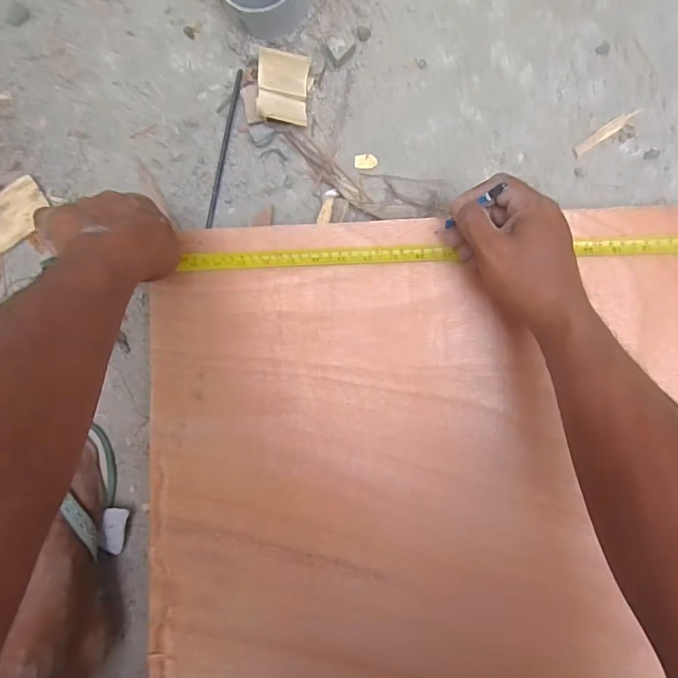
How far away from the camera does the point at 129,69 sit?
54.0cm

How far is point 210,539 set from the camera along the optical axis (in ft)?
1.544

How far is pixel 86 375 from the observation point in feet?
0.883

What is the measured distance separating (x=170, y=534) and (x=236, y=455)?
0.344 feet

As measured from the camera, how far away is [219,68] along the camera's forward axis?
52.8 cm

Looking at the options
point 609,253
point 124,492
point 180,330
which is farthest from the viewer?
point 124,492

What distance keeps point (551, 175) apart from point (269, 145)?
30.0 cm

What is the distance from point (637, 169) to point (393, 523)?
17.00 inches

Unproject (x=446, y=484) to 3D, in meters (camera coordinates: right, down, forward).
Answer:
(0.101, 0.137, 0.445)

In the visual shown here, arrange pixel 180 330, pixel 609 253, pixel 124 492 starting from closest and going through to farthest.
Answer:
pixel 609 253
pixel 180 330
pixel 124 492

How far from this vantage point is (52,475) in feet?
0.766

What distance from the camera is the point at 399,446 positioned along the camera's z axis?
452 millimetres

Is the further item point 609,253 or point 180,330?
point 180,330

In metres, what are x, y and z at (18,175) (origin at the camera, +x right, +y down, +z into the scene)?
(-0.368, -0.187, 0.543)

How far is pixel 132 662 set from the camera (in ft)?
1.722

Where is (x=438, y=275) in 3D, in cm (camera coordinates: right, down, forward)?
(9.6, -6.2, 45.6)

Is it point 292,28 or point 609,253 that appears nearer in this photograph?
point 609,253

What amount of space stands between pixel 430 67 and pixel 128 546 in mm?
615

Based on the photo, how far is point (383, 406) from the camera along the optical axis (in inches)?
17.99

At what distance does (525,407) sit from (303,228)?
0.901ft

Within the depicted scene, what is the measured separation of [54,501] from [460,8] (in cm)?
57.4

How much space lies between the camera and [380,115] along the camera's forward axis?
1.673ft
